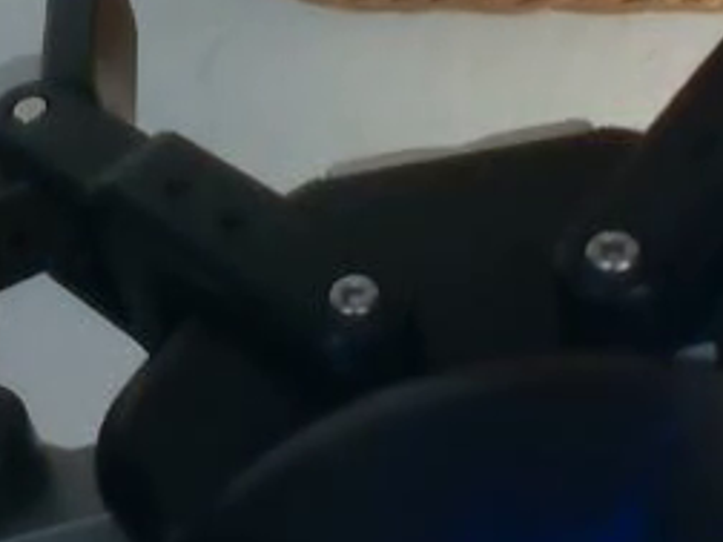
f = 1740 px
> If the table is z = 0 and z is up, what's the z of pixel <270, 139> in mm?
0
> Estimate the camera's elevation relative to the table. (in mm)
392
